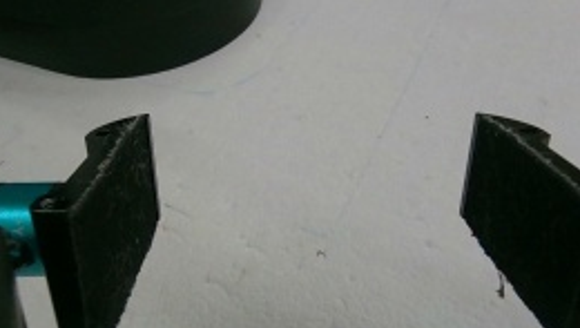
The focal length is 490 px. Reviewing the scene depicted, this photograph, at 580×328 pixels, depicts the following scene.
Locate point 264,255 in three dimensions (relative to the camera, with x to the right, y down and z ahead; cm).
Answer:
(-0.9, 3.3, 17.3)

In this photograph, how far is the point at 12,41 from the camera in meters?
0.253

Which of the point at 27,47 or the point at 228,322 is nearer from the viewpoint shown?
the point at 228,322

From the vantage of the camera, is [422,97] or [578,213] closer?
[578,213]

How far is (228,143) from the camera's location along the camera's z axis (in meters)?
0.214

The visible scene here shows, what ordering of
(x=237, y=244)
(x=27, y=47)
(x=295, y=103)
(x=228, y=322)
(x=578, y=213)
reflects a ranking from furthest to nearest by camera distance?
(x=27, y=47) → (x=295, y=103) → (x=237, y=244) → (x=228, y=322) → (x=578, y=213)

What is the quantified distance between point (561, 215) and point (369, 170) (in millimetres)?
121

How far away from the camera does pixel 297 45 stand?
26.6cm

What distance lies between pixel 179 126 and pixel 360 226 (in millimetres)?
97

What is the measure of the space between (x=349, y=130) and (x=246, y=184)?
54 mm

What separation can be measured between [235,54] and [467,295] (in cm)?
16.9

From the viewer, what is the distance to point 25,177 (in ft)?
0.667

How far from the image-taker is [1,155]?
213 mm

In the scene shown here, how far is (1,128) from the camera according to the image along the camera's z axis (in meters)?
0.226

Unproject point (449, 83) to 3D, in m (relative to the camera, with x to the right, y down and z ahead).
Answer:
(0.077, -0.039, 0.238)

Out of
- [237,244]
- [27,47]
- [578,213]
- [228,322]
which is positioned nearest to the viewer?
[578,213]

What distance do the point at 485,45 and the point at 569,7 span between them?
6.8cm

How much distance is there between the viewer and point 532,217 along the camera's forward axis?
8.7cm

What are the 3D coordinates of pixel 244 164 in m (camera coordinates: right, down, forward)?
(-0.019, 0.000, 0.205)

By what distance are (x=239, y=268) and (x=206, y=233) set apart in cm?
2.1

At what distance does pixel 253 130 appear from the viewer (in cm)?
21.9

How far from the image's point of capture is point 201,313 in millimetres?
158

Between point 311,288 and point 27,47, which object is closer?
point 311,288
